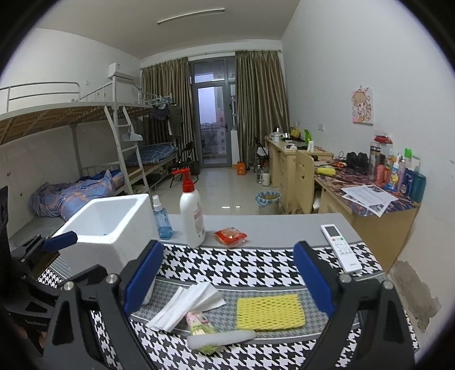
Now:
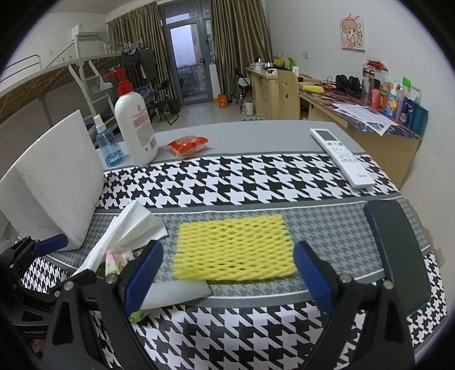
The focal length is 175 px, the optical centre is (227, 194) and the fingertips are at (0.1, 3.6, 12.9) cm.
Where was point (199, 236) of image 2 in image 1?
[250, 306]
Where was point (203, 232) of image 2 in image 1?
[252, 304]
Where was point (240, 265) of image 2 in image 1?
[274, 321]
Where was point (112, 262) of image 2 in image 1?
[196, 320]
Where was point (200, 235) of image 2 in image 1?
[250, 306]
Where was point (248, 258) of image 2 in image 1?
[278, 318]
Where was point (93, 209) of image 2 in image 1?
[155, 276]
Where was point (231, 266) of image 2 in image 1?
[269, 322]
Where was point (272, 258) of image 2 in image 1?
[291, 317]
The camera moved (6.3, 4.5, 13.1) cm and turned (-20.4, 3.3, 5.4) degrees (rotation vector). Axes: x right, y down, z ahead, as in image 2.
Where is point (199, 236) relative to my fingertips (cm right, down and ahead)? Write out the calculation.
In image 1: (250, 306)
Lens distortion: too large to triangulate
Depth by eye ≈ 17.0 cm
Right of the camera ≈ -2.9 cm
Down from the camera ≈ 4.2 cm
From the fingertips = (right, down, depth) - fingertips = (-2.9, 4.2, 17.0) - (0.1, 3.6, 12.9) = (-3.0, 0.6, 4.1) cm
If I closed now, would that point be between the fingertips? no
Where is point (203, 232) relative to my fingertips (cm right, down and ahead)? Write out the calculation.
In image 1: (252, 304)
Lens distortion: too large to triangulate
Depth by eye ≈ 17.3 cm
Right of the camera = (x - centre x) * depth / focal length = (203 - 227) * 17.3 / 175 = -2.4 cm
Down from the camera = (y - centre y) * depth / focal length = (232 - 194) * 17.3 / 175 = 3.8 cm
From the fingertips = (right, down, depth) - fingertips = (-2.4, 3.8, 17.3) - (0.1, 3.6, 12.9) = (-2.5, 0.2, 4.4) cm
If I closed now, would that point be between the fingertips? no
